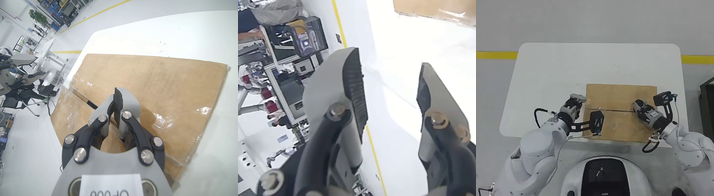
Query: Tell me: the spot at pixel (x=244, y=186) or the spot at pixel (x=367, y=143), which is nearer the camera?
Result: The spot at pixel (x=367, y=143).
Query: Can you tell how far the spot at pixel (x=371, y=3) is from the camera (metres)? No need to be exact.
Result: 0.6 metres.
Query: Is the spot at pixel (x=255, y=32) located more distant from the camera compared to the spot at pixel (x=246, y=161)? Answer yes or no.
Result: No.
